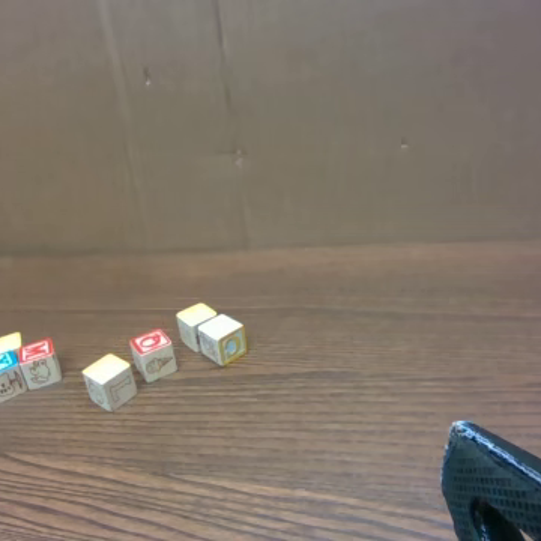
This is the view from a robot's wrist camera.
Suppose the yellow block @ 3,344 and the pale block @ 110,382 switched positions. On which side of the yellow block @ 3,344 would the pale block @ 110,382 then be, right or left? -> left
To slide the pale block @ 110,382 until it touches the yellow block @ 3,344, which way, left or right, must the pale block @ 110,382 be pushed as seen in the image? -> left
